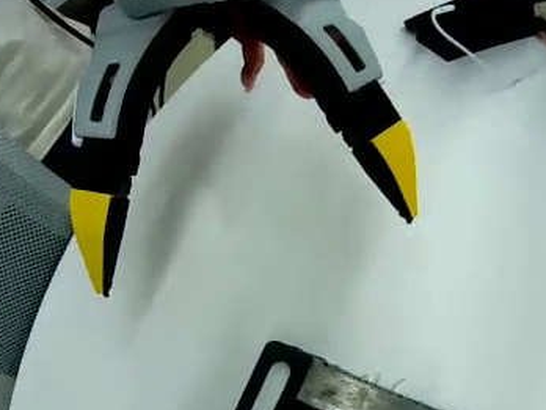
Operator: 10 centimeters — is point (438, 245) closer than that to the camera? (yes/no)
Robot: no
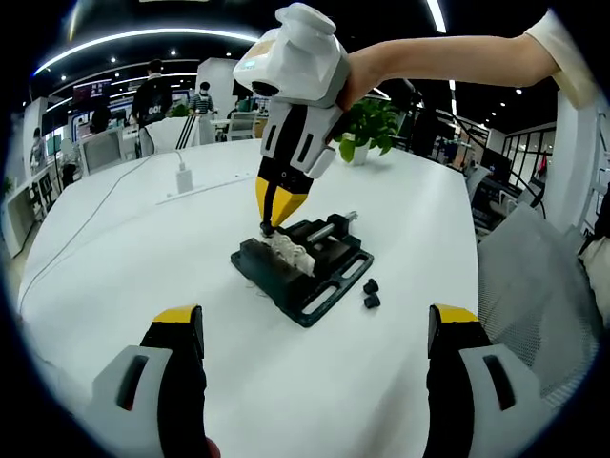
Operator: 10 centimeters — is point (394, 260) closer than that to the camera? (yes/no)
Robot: no
